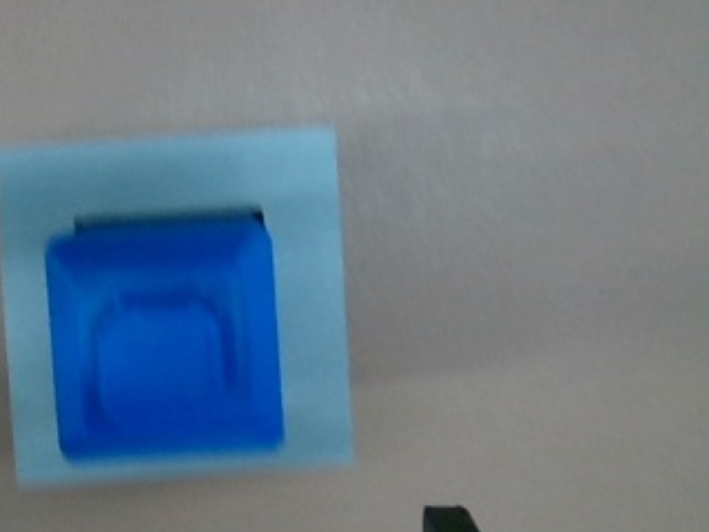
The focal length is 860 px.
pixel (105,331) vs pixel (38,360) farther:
Pixel (38,360).
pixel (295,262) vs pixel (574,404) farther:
Pixel (574,404).
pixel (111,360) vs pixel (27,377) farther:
Pixel (27,377).
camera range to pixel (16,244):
21.5 cm.
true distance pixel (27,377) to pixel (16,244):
3.6 cm.
